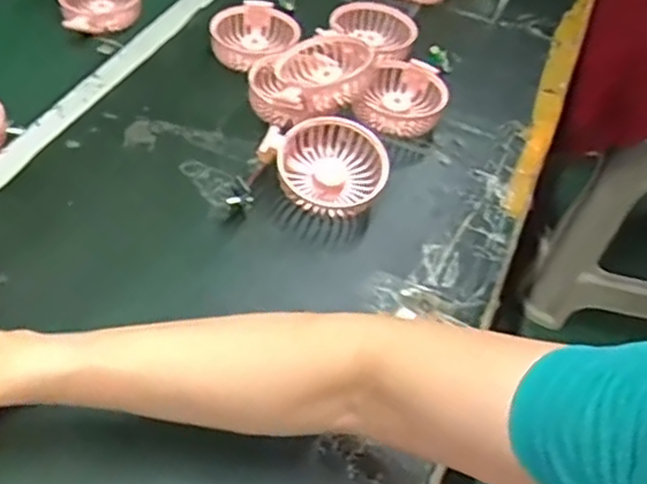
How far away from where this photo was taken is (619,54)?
110.5 cm

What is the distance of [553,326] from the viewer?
1.420m

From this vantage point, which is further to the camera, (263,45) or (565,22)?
(565,22)

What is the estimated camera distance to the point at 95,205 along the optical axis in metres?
0.562

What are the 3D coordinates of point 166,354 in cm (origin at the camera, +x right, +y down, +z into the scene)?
(-8.5, 6.1, 37.8)

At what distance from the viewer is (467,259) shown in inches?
22.87

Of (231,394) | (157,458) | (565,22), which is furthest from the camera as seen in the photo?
(565,22)

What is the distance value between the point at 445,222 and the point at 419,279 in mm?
65

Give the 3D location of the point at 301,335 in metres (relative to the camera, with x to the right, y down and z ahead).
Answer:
(-0.012, 0.049, 0.368)

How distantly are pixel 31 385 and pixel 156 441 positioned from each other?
3.68 inches

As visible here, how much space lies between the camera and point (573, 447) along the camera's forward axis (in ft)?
0.931

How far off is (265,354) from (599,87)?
0.990m

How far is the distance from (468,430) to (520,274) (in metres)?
1.106

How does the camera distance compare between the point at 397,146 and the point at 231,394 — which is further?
the point at 397,146

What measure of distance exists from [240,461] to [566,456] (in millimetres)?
219

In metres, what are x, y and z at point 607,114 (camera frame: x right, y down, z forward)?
(0.482, -0.219, 1.243)

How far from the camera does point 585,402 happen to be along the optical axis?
28.6 cm

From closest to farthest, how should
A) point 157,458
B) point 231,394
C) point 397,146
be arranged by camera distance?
1. point 231,394
2. point 157,458
3. point 397,146

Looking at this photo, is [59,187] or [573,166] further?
[573,166]

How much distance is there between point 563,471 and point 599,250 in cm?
109.5

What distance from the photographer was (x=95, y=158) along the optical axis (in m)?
0.586

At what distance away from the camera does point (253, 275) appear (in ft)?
1.817

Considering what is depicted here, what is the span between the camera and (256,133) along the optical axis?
2.112 feet
